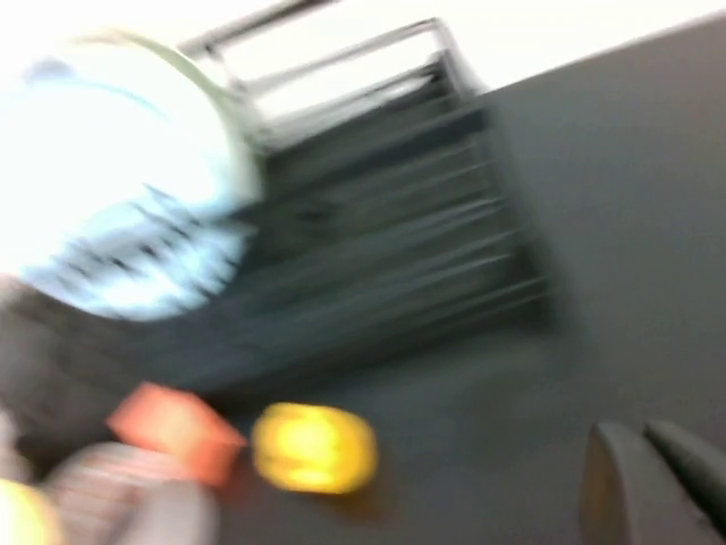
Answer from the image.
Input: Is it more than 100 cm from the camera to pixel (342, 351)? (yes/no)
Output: No
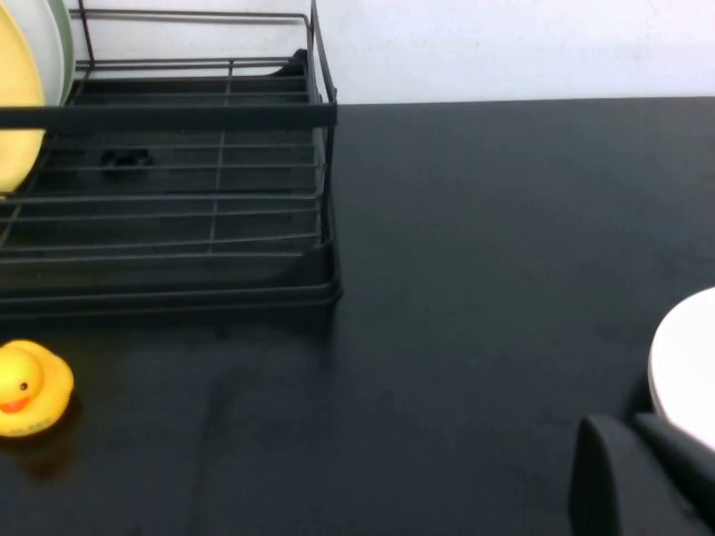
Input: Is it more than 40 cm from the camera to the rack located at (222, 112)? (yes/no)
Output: No
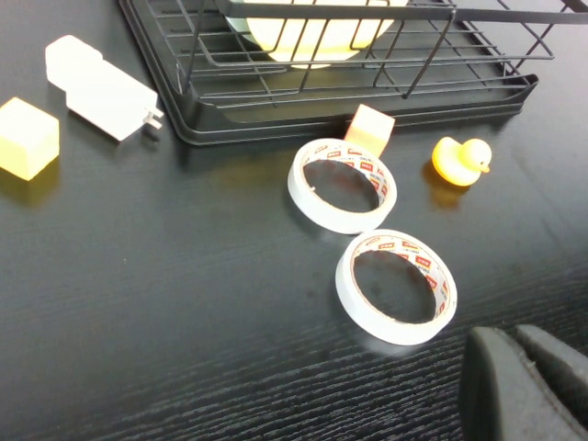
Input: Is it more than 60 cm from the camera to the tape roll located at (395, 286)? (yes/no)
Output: No
